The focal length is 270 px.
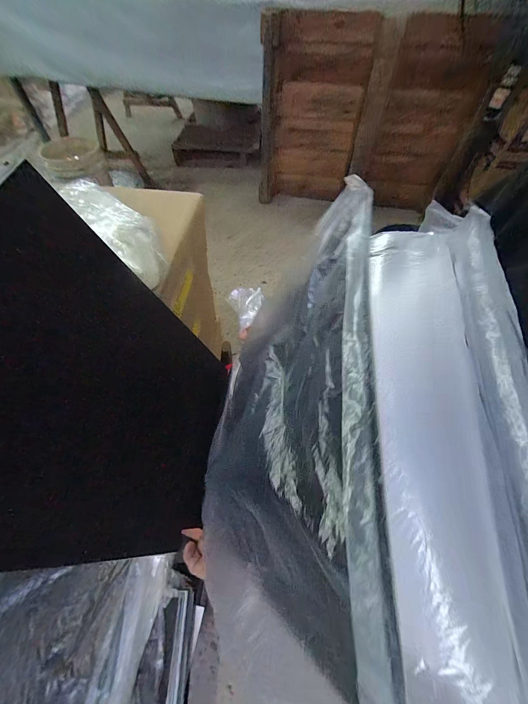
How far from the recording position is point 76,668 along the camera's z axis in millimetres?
419

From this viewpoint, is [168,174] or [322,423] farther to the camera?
[168,174]

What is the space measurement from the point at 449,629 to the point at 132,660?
0.585 metres

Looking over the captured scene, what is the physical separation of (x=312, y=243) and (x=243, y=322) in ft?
4.093

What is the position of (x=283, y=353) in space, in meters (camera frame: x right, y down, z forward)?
(0.017, 0.001, 0.233)

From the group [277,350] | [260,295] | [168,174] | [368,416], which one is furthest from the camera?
[168,174]

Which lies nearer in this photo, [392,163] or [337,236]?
[337,236]

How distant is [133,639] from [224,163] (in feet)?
7.523

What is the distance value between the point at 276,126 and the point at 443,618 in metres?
1.847

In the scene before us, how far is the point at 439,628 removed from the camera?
0.331 ft

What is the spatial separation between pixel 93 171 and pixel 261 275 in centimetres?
101.5

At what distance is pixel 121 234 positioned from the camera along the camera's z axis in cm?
36.0

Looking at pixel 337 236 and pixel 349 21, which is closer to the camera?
pixel 337 236

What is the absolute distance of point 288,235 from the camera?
153.4 cm

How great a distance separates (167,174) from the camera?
1.994 metres

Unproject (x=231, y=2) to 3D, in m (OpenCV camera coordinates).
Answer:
(-0.144, -1.564, 1.225)

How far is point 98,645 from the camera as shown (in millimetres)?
432

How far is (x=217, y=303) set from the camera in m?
1.256

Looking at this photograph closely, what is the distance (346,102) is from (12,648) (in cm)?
226.1

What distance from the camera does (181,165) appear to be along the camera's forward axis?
6.516ft

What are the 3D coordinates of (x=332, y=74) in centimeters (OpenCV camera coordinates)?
(34.4, -140.4, 138.4)

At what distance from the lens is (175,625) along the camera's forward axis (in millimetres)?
495

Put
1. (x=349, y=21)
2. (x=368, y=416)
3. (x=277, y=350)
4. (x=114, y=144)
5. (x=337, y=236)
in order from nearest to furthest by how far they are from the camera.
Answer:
(x=368, y=416) < (x=337, y=236) < (x=277, y=350) < (x=349, y=21) < (x=114, y=144)
